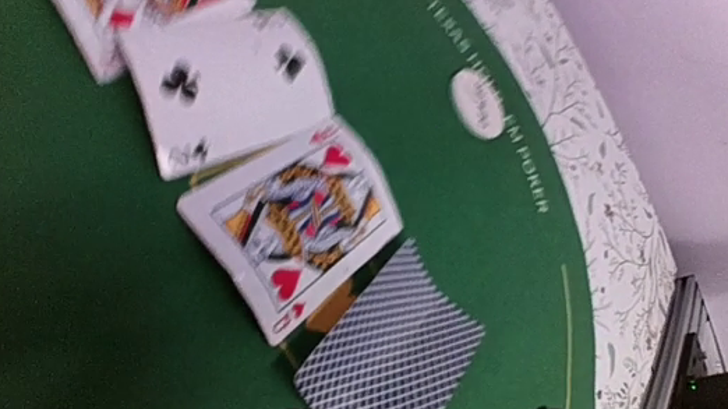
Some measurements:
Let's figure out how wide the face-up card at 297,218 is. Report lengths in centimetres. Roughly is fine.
6 cm
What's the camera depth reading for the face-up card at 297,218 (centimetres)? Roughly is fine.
17 cm
